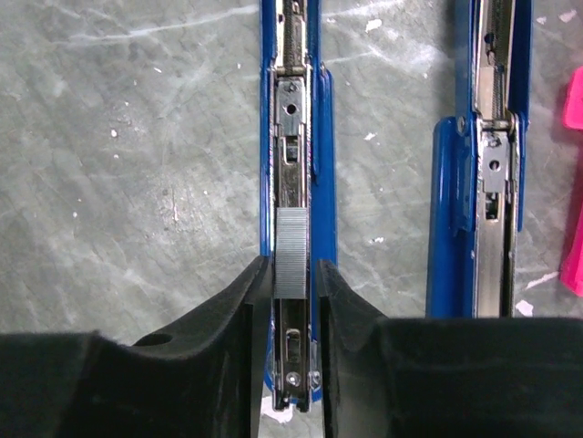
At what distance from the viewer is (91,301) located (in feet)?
0.66

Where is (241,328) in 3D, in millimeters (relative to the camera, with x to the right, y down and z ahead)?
(-12, 26, 94)

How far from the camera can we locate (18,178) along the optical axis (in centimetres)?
20.0

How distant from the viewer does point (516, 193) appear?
14.6 cm

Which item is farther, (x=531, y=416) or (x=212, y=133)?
(x=212, y=133)

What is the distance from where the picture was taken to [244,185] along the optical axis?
0.609 ft

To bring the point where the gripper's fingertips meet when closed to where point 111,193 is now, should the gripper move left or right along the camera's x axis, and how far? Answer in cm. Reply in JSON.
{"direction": "left", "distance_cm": 8.8}

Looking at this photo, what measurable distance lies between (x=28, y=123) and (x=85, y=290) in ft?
0.28

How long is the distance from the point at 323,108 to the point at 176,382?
13.9 cm

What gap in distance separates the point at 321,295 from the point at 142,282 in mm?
120

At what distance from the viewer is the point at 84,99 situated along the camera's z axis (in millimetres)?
192

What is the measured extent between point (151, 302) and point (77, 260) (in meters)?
0.04

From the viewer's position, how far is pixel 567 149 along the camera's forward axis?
0.546ft

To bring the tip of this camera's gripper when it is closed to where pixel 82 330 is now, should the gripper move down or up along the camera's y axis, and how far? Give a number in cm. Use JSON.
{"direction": "down", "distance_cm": 3.8}

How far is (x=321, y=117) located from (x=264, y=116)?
25mm

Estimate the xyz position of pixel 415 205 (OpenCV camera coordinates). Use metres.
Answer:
(0.056, -0.006, 0.177)

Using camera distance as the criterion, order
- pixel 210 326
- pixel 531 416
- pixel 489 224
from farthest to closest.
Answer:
pixel 489 224
pixel 210 326
pixel 531 416

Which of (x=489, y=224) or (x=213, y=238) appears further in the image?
(x=213, y=238)

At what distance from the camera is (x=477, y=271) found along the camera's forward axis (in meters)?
0.15

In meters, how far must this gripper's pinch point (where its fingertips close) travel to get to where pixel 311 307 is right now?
0.02

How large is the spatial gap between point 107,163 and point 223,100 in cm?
6.4

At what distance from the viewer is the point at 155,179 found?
191 millimetres

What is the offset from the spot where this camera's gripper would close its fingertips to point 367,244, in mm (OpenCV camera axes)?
(34, -6, 31)

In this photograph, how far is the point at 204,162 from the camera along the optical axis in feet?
0.61

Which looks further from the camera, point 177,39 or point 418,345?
point 177,39

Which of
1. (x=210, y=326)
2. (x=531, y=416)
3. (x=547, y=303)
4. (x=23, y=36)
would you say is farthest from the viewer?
(x=23, y=36)

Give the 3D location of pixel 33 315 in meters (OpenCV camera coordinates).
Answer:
(-0.131, 0.049, 0.205)
